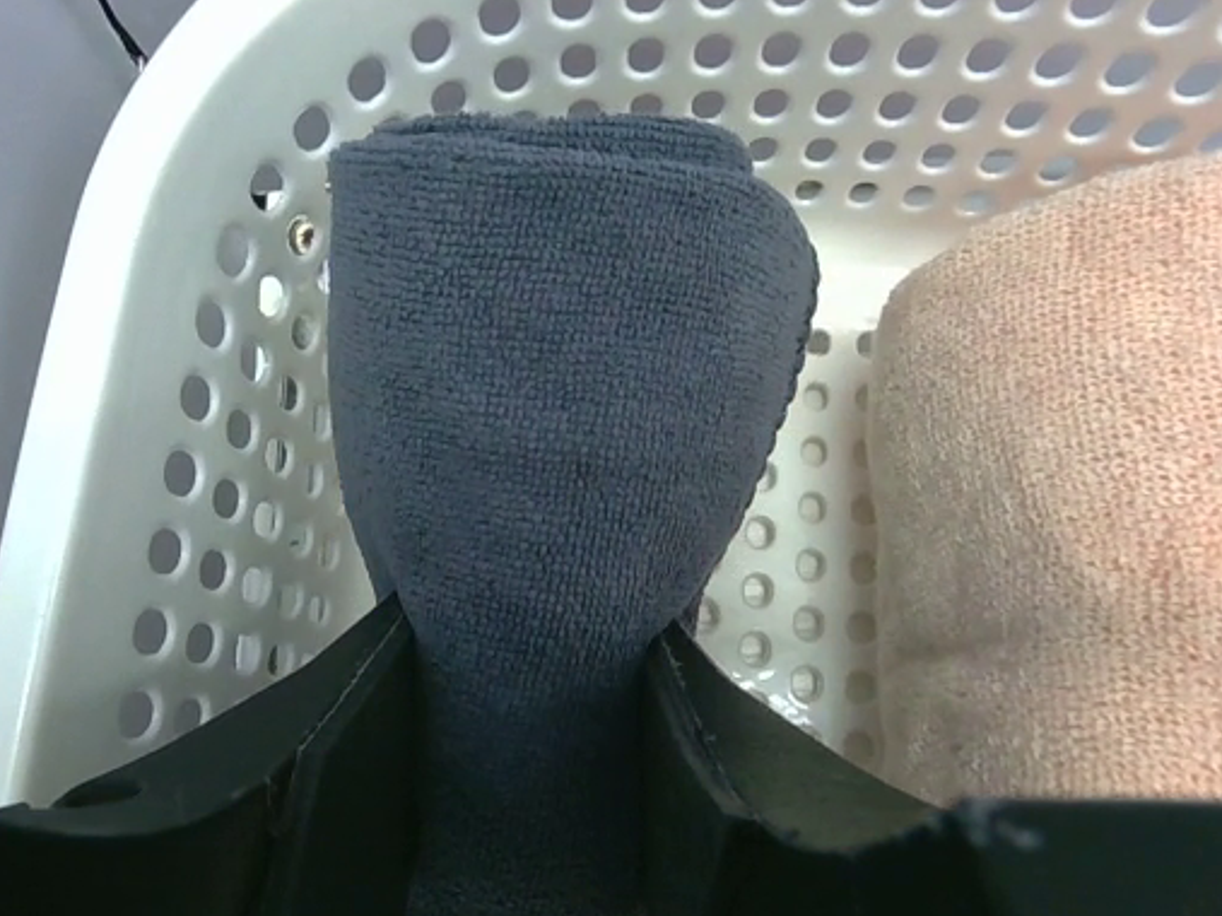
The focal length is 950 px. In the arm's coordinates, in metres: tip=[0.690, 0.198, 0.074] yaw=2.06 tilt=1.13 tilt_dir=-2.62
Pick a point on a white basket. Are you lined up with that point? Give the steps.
White basket: pixel (921, 75)
Going straight down, the gripper lands at: (529, 618)
Gap right in the picture: about 0.063 m
Gap up in the picture: about 0.084 m
Picture right, in the arm's axes = (cos(yaw), sin(yaw)) = (cos(2.06), sin(2.06)) = (-0.470, 0.883)
Picture up, in the arm's axes = (-sin(yaw), cos(yaw)) = (-0.883, -0.470)
Move = gap right * picture right + gap up * picture up = 0.063 * (-0.470, 0.883) + 0.084 * (-0.883, -0.470) = (-0.104, 0.016) m
Target = tip + move = (0.690, 0.198) + (-0.104, 0.016) = (0.586, 0.214) m
Length of the move = sqrt((-0.104)^2 + 0.016^2) = 0.105 m
Lined up (within 0.02 m)? 0.105 >= 0.02, so no
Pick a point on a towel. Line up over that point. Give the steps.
Towel: pixel (574, 300)
Going straight down, the gripper lands at: (529, 618)
Gap right in the picture: about 0.010 m
Gap up in the picture: about 0.027 m
Picture right, in the arm's axes = (cos(yaw), sin(yaw)) = (cos(2.06), sin(2.06)) = (-0.470, 0.883)
Picture up, in the arm's axes = (-sin(yaw), cos(yaw)) = (-0.883, -0.470)
Move = gap right * picture right + gap up * picture up = 0.010 * (-0.470, 0.883) + 0.027 * (-0.883, -0.470) = (-0.029, -0.004) m
Target = tip + move = (0.690, 0.198) + (-0.029, -0.004) = (0.661, 0.194) m
Length of the move = sqrt((-0.029)^2 + (-0.004)^2) = 0.029 m
Already lined up (within 0.02 m)? 0.029 >= 0.02, so no
